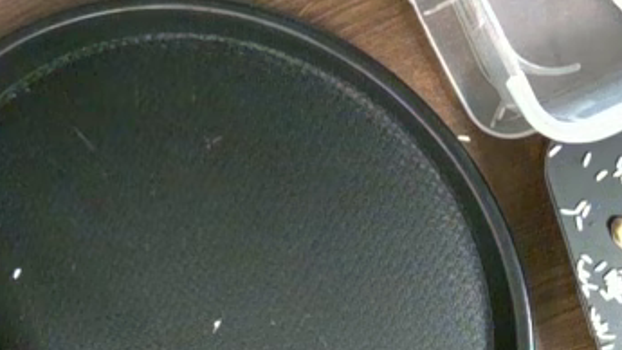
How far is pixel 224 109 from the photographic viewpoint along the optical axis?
300 mm

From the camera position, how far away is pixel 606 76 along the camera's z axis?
0.270 meters

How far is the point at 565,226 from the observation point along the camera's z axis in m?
0.276

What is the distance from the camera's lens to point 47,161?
1.045 feet

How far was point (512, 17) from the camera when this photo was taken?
10.86 inches

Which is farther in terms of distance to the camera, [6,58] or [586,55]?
[6,58]

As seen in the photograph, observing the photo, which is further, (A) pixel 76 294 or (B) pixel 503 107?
(A) pixel 76 294

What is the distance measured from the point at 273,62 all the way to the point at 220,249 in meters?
0.099

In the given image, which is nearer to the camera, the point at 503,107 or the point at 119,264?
the point at 503,107

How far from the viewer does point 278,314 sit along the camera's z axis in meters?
0.304

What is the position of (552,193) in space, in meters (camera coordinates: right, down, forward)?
(0.115, 0.009, 0.274)

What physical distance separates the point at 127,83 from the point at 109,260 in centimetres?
9.4

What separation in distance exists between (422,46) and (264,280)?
142 mm

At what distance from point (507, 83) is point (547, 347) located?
0.546ft

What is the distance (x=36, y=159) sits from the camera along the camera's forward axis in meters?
0.320

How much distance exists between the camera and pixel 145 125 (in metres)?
0.308

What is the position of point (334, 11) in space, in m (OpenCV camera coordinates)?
(0.012, -0.078, 0.292)

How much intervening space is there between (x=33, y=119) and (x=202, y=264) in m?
0.118

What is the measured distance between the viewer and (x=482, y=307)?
28.6 cm

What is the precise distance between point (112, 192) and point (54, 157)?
1.43 inches

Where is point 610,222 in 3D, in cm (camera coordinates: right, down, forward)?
(14.4, 2.3, 27.4)
